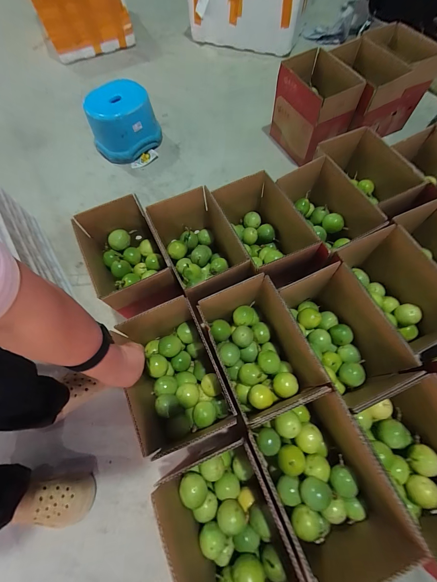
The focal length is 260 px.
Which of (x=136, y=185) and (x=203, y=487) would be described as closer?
(x=203, y=487)

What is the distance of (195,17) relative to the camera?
54.22 inches

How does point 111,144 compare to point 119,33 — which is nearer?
point 111,144

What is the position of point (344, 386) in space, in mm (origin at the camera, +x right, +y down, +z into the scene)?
(312, 238, 652)

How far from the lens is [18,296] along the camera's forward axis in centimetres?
24.5

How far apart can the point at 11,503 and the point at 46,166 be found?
1.225 metres

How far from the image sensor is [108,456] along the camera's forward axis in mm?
713

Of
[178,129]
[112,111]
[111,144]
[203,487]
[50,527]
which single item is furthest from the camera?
[178,129]

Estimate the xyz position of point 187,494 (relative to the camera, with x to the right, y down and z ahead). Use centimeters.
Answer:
(-6.2, 40.8, 52.7)

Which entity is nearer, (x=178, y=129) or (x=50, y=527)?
(x=50, y=527)

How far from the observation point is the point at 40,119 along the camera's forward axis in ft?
3.980

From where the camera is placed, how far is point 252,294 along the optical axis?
65.5cm

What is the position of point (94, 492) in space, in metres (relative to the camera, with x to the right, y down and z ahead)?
(-0.318, 0.515, 0.671)

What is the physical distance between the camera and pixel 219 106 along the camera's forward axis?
1.245 metres

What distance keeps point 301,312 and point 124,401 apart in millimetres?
557

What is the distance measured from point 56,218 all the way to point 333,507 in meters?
1.232

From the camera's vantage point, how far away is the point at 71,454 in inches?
28.28

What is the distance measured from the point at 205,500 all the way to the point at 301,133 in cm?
124.9

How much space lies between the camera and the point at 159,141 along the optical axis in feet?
3.789

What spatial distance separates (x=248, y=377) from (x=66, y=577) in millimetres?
632

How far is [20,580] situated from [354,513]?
2.565 ft

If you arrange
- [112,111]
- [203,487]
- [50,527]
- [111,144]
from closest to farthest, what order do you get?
1. [203,487]
2. [50,527]
3. [112,111]
4. [111,144]

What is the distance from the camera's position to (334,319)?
0.703 metres
